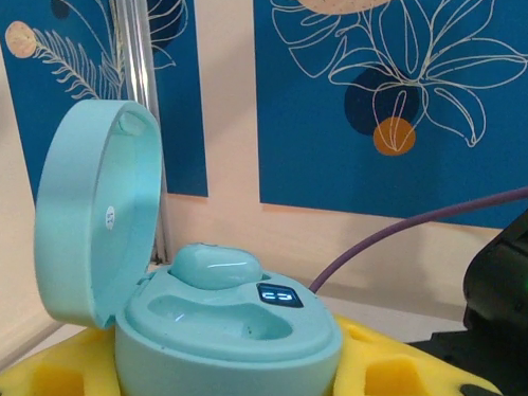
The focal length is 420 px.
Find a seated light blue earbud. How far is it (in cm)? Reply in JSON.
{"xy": [208, 268], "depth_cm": 8.6}
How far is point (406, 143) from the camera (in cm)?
64.0
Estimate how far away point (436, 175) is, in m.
0.633
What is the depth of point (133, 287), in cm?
8.4
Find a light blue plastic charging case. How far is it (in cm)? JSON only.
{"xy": [220, 364], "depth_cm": 5.5}
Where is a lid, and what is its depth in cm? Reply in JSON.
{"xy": [110, 174], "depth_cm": 8.2}
